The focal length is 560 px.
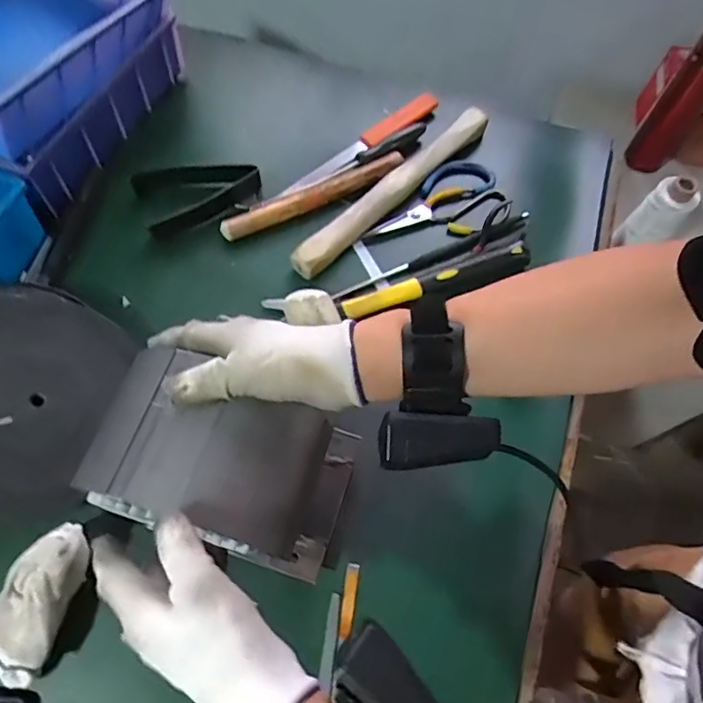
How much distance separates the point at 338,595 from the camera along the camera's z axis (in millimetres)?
496

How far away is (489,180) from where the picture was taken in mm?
724

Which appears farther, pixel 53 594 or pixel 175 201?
pixel 175 201

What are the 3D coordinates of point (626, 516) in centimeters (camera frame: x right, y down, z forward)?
(69.7, 41.9, 140.8)

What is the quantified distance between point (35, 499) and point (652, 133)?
43.53 inches

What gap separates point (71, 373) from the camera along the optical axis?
52.9 centimetres

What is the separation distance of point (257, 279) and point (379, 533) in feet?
1.00

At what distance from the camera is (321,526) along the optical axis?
496 millimetres

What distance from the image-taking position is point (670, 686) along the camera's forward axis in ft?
1.25

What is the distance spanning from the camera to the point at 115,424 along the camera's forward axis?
367 millimetres

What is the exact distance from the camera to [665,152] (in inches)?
42.13

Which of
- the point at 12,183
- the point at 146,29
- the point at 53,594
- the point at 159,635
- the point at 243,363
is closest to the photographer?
the point at 159,635

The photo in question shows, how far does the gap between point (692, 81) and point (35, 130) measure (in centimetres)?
95.6

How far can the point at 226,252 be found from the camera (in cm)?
65.2

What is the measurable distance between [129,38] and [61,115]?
131mm

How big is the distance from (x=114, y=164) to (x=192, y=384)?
1.536ft

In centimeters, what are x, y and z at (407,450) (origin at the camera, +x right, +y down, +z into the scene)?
(3.3, 5.9, 33.1)

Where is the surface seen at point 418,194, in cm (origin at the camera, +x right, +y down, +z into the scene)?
(8.8, -20.6, 73.2)

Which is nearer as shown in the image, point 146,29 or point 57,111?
point 57,111

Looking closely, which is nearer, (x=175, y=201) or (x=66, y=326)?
(x=66, y=326)

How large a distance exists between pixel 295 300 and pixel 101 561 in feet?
1.02

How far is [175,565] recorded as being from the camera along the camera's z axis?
29.0 centimetres

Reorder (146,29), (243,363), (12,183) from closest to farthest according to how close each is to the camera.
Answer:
1. (243,363)
2. (12,183)
3. (146,29)
